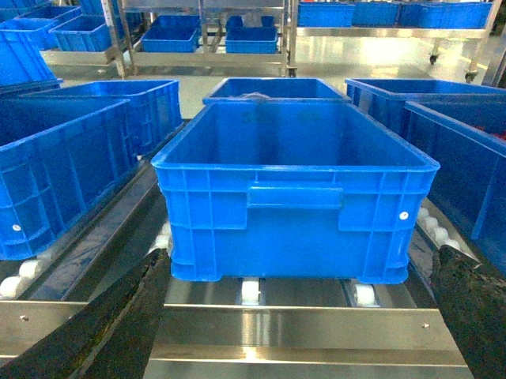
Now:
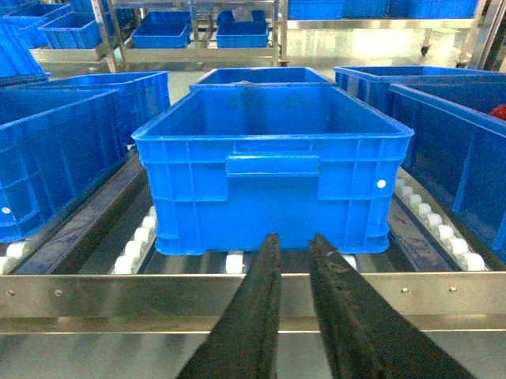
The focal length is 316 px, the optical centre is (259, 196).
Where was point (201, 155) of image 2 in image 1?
[221, 184]
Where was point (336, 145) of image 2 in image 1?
[360, 178]
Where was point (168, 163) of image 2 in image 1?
[187, 191]
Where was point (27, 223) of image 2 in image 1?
[37, 239]
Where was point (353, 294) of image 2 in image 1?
on the gripper
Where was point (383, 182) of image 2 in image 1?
[405, 214]
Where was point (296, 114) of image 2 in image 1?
[309, 130]
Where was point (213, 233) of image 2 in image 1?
[229, 260]
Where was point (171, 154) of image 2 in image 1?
[191, 182]
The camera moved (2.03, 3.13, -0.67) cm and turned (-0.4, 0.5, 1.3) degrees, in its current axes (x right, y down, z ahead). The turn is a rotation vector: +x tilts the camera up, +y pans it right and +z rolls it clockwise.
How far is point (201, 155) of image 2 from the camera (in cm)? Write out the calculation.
In image 1: (221, 184)
Lens distortion: small
With the camera's turn undone = (221, 184) rotated by (0.4, -0.5, -1.3) degrees = (218, 183)
Disparity in y = 183 - 155 = 28 px
Pixels from centre = 183 - 196 = -13 px
Depth = (focal length * move down - pixels from centre * move ahead) / disparity = (316 * 3.13 - (-13) * (-0.67)) / 28 = (989.08 - 8.71) / 28 = 980.37 / 28 = 35.0 cm
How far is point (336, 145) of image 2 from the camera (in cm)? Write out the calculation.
In image 1: (360, 178)
Lens distortion: small
With the camera's turn undone = (360, 178) rotated by (0.4, -0.5, -1.3) degrees = (357, 174)
Disparity in y = 174 - 145 = 29 px
Pixels from centre = 174 - 196 = -22 px
Depth = (focal length * move down - pixels from centre * move ahead) / disparity = (316 * 3.13 - (-22) * (-0.67)) / 29 = (989.08 - 14.74) / 29 = 974.34 / 29 = 33.6 cm
